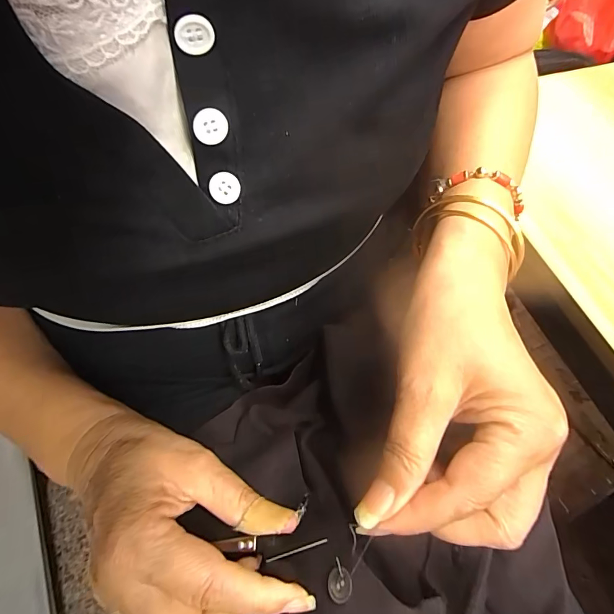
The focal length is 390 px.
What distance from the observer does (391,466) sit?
0.17 metres

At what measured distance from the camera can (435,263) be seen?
18.9 cm

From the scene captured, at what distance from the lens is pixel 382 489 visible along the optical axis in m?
0.16

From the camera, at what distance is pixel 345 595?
17.5cm

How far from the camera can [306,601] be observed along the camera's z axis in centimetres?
18.1

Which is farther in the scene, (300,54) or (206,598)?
(206,598)

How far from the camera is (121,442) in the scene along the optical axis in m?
0.21

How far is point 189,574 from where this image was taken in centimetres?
16.8

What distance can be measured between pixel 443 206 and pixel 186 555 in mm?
215

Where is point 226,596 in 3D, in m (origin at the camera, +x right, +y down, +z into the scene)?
(-0.034, 0.124, 0.167)

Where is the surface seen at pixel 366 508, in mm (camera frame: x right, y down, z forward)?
(25, 84, 163)

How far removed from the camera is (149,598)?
0.565 ft

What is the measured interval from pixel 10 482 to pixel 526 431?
0.74m

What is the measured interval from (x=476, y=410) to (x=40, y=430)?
226mm

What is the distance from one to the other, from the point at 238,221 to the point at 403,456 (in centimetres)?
12.2

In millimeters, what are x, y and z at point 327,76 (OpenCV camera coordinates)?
(8, -85, 142)

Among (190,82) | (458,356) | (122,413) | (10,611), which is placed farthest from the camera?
(10,611)

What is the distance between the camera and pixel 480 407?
154mm

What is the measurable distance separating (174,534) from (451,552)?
0.14 m

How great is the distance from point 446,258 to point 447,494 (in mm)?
103

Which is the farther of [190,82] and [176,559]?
[176,559]

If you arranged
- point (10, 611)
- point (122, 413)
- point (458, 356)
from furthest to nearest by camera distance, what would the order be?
1. point (10, 611)
2. point (122, 413)
3. point (458, 356)

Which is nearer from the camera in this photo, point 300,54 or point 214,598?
point 300,54
